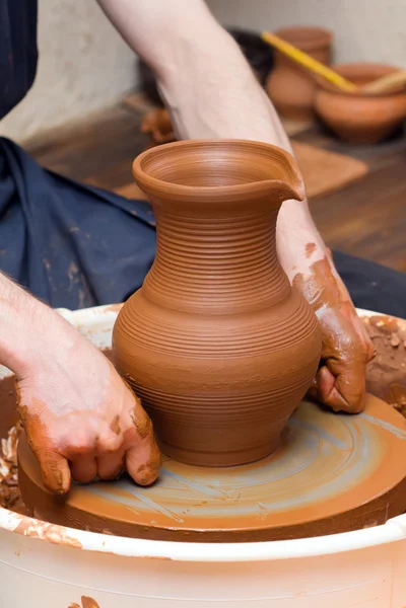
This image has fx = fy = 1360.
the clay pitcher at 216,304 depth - 0.94 m
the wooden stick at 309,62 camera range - 2.10 m
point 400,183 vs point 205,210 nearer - point 205,210
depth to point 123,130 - 2.18 m
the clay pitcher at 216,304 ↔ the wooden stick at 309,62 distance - 1.22 m
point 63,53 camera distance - 2.16 m
